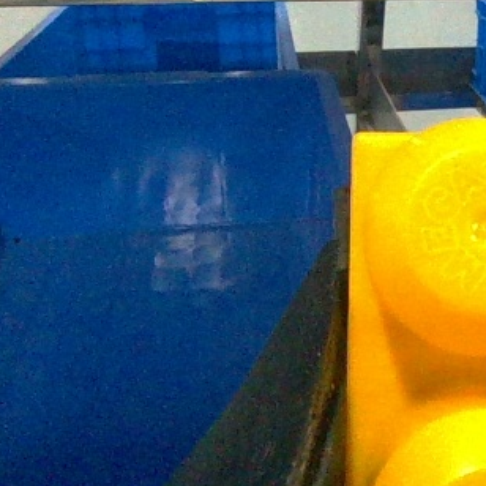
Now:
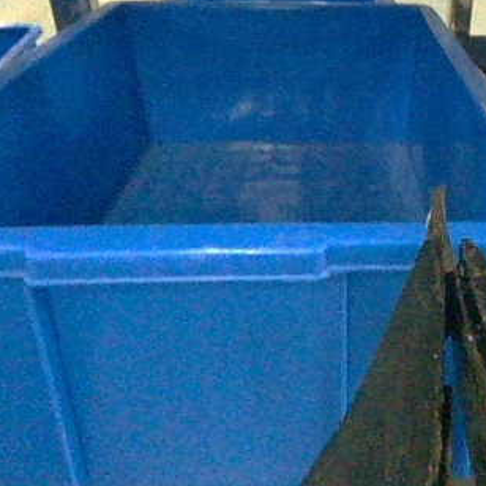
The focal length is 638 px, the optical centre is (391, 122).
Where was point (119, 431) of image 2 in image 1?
out of view
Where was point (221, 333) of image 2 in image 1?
out of view
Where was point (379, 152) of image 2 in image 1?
[275, 237]
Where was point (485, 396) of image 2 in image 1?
on the gripper
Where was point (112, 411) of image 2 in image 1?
out of view
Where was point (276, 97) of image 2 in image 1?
[151, 180]
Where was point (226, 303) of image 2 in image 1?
out of view
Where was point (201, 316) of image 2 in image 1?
out of view
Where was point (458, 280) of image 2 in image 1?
on the gripper
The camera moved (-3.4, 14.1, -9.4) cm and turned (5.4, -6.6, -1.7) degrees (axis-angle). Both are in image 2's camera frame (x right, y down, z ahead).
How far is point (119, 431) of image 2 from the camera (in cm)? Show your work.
Same point in image 1: out of view, so can't triangulate
Estimated depth: about 30.7 cm
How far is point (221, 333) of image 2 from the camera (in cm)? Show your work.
Same point in image 1: out of view, so can't triangulate
Estimated depth: about 28.4 cm
